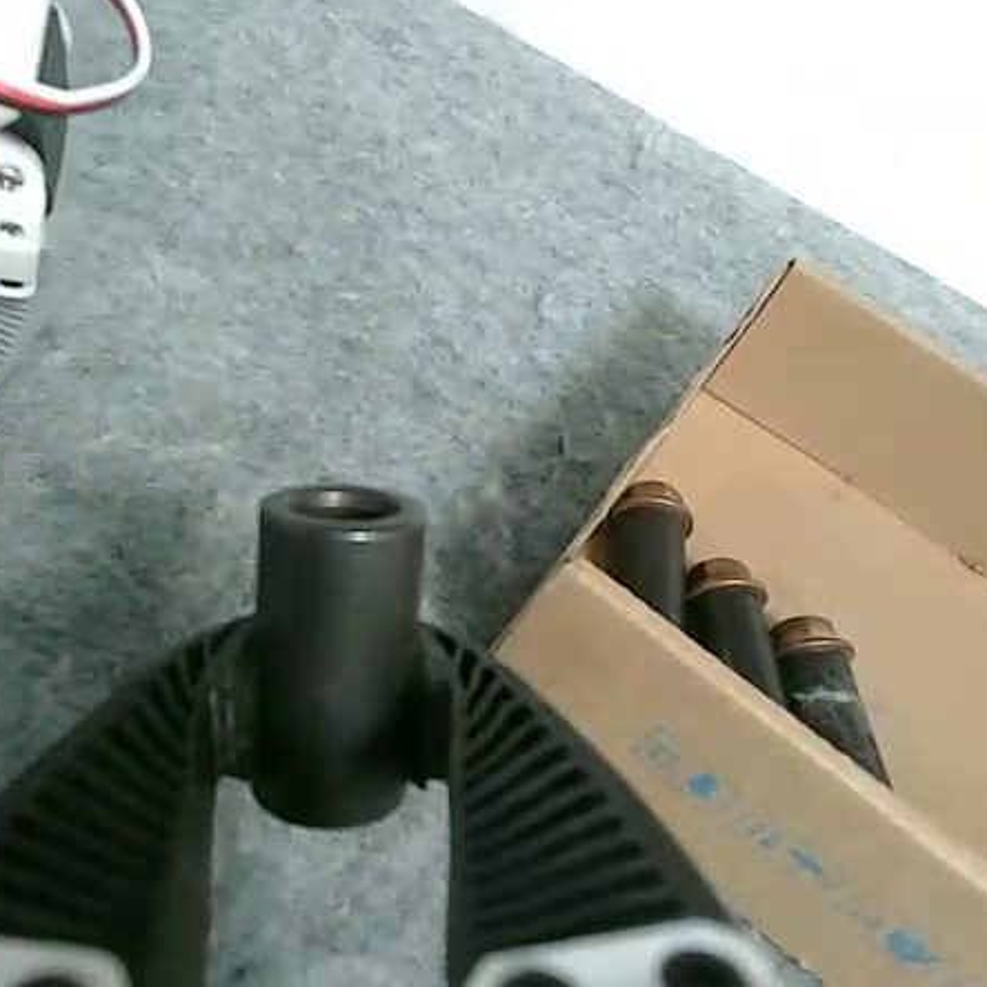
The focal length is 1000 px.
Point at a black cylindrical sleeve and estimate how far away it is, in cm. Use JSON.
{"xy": [341, 565], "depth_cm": 11.0}
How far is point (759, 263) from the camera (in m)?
0.36
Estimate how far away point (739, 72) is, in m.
0.38
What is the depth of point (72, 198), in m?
0.27
